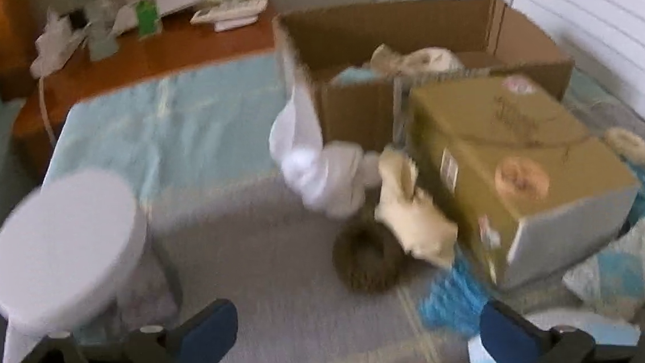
If the white lid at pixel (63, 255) were nudged slightly to the right in the image, would the gap between it and the brown fuzzy scrunchie in the photo shrink?
Answer: Yes
Is the brown fuzzy scrunchie's pixel column index in the image higher than the white lid's?
Answer: Yes
